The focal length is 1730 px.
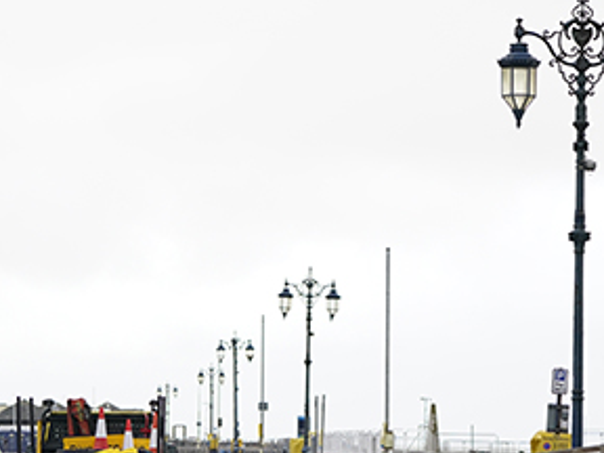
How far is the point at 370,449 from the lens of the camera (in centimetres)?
7376

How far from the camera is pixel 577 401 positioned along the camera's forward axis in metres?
22.7

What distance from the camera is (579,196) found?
2331 cm

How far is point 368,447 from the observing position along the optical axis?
246 feet

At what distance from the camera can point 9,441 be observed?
235 ft

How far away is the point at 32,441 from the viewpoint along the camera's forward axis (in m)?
30.0

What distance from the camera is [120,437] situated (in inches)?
1200

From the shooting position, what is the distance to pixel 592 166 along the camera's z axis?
2345 cm

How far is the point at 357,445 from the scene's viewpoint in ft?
259
